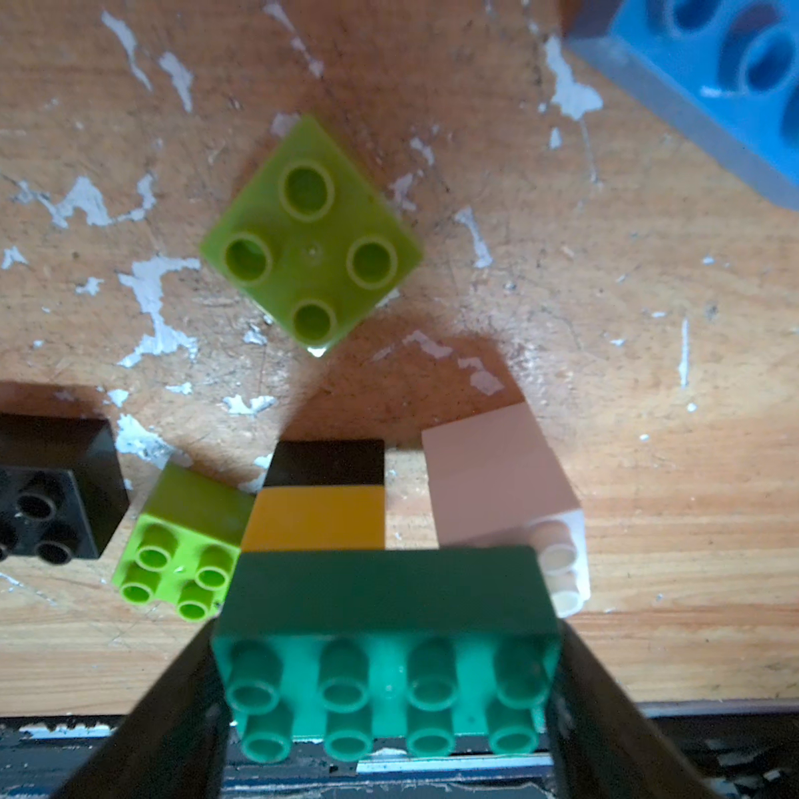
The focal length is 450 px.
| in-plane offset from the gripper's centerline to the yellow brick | left by 1.9 centimetres; up by 1.5 centimetres |
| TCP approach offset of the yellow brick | 1.9 centimetres |
